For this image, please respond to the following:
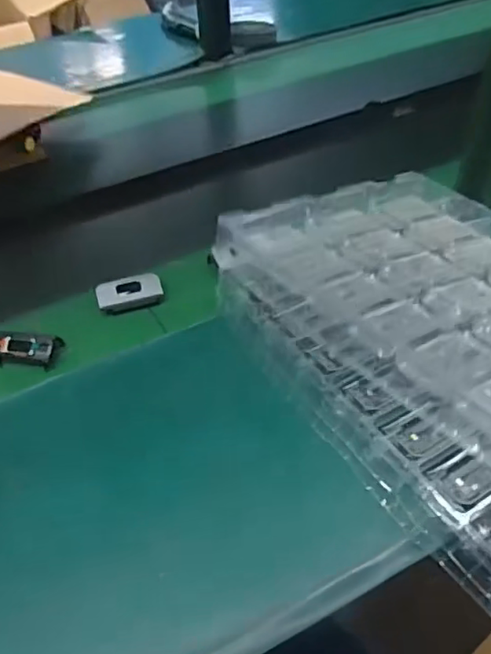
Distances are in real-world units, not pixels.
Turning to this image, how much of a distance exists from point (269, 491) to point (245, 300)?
0.22 meters

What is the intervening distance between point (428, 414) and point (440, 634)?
1.549 ft

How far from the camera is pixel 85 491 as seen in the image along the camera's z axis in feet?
1.71

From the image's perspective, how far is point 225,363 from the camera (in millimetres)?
629

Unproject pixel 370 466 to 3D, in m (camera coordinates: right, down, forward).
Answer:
(0.115, 0.130, 0.512)

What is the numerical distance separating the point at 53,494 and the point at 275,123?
95.1 centimetres

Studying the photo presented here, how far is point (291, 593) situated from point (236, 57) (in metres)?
1.01

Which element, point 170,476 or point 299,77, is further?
point 299,77

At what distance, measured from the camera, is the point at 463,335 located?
0.51 meters

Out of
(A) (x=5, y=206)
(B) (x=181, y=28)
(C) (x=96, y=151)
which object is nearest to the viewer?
(A) (x=5, y=206)

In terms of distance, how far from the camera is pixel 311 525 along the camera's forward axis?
0.53 meters

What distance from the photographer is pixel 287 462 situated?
56.8 centimetres

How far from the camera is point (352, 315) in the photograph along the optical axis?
568 millimetres

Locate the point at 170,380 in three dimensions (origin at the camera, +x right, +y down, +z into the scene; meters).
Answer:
(-0.077, 0.061, 0.615)

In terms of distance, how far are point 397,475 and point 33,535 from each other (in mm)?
326

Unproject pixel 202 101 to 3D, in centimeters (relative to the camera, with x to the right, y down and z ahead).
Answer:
(-7.7, -40.2, 121.7)

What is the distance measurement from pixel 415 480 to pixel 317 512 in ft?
0.35

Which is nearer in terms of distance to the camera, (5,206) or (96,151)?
(5,206)

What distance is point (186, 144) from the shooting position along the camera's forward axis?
123.2 centimetres

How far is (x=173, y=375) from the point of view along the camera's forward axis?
0.62 m

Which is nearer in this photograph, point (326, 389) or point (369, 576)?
point (369, 576)

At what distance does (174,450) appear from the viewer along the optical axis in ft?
1.86

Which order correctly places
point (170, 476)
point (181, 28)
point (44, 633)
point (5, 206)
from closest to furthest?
point (44, 633) → point (170, 476) → point (5, 206) → point (181, 28)
